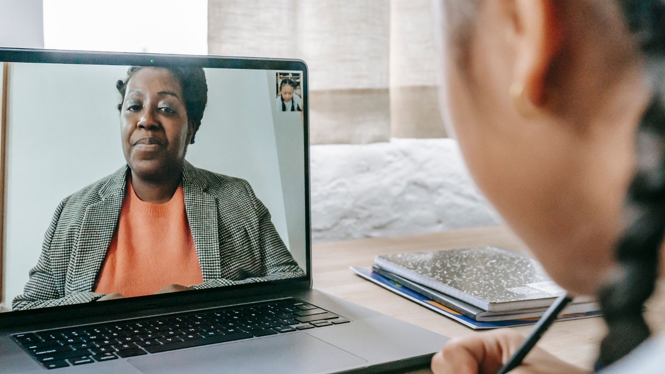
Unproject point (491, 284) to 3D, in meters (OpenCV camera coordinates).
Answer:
(0.18, 0.11, 0.78)

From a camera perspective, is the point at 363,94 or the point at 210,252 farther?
the point at 363,94

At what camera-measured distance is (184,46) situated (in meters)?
1.26

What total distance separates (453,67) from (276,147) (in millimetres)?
524

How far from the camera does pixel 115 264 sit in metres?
0.72

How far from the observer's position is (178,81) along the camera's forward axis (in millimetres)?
758

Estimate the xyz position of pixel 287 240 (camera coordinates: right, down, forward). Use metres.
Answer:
(-0.05, 0.06, 0.82)

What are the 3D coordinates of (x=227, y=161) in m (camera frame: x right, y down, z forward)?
(-0.12, -0.03, 0.78)

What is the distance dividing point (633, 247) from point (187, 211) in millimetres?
580

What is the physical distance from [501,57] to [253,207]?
0.55m

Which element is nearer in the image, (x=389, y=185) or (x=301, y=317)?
(x=301, y=317)

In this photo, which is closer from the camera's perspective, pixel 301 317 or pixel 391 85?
pixel 301 317

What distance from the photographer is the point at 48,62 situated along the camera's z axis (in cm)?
69

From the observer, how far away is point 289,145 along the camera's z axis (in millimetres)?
833

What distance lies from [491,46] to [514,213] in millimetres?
79

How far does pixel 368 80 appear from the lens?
133cm

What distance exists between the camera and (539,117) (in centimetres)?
27

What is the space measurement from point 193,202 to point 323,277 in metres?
0.24

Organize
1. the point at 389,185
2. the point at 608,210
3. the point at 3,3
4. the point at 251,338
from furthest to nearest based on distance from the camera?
the point at 389,185 → the point at 3,3 → the point at 251,338 → the point at 608,210

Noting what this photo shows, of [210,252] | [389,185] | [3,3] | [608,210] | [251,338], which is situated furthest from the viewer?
[389,185]

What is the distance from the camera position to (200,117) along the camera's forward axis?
763 mm

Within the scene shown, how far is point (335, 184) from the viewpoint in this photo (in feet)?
4.45

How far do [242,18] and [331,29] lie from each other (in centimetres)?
18
